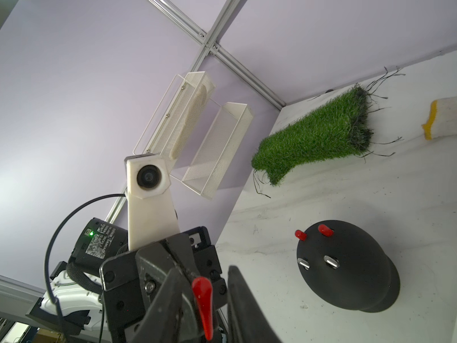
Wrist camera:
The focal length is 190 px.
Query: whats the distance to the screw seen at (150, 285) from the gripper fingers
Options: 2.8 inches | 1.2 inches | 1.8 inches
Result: 2.8 inches
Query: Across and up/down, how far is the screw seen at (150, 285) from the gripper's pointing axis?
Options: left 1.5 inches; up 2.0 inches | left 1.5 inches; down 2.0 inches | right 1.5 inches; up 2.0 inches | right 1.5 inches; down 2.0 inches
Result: left 1.5 inches; down 2.0 inches
